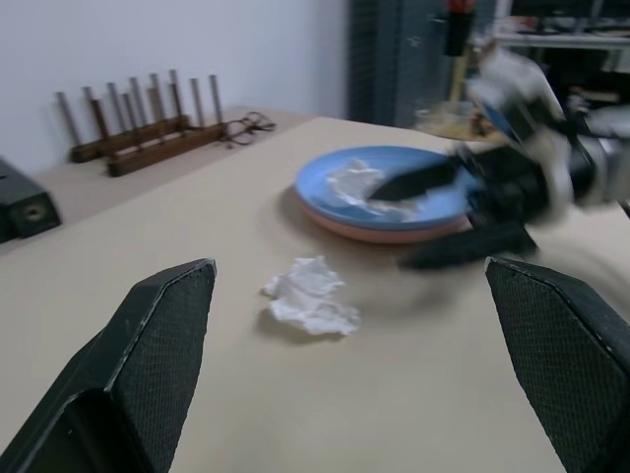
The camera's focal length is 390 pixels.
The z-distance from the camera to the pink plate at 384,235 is 32.8 cm.
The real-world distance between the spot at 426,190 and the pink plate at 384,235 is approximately 5.1 cm.
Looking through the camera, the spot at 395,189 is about 30.2 cm away.
